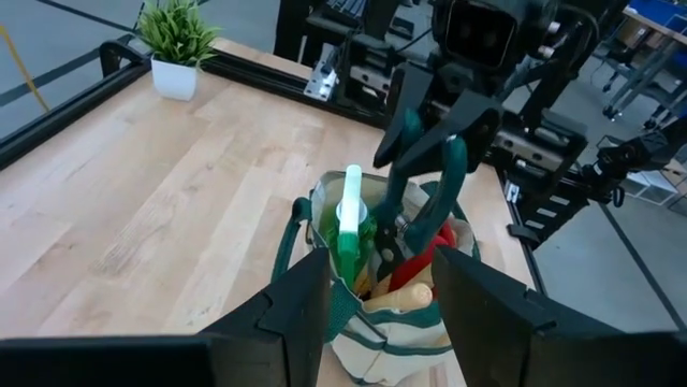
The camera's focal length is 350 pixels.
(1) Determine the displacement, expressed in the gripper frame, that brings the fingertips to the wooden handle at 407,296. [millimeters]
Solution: Right: 33 millimeters, down: 96 millimeters, forward: 113 millimeters
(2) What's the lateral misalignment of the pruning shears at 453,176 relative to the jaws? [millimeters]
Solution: Right: 53 millimeters
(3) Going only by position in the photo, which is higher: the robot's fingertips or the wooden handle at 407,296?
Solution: The robot's fingertips
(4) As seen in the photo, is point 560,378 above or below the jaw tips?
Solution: Below
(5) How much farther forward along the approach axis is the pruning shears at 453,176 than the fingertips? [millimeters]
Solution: 103 millimeters
